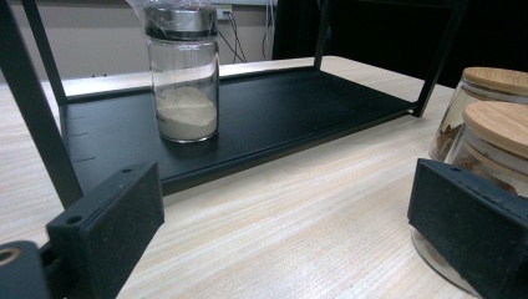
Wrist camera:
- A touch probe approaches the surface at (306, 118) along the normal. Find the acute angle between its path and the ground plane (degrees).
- approx. 89 degrees
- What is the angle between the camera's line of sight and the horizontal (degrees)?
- approx. 31 degrees
